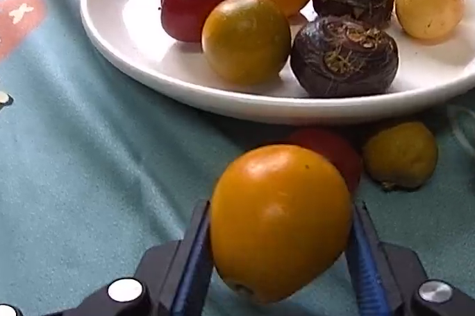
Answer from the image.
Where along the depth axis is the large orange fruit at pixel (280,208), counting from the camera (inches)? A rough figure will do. Depth: 4 inches.
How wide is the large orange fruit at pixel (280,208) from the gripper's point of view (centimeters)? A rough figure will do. About 3 centimeters.
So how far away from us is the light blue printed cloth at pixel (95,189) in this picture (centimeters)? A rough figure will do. The light blue printed cloth at pixel (95,189) sits about 16 centimeters away.
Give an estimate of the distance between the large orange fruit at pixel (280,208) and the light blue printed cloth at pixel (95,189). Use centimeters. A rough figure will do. My estimate is 10 centimeters.
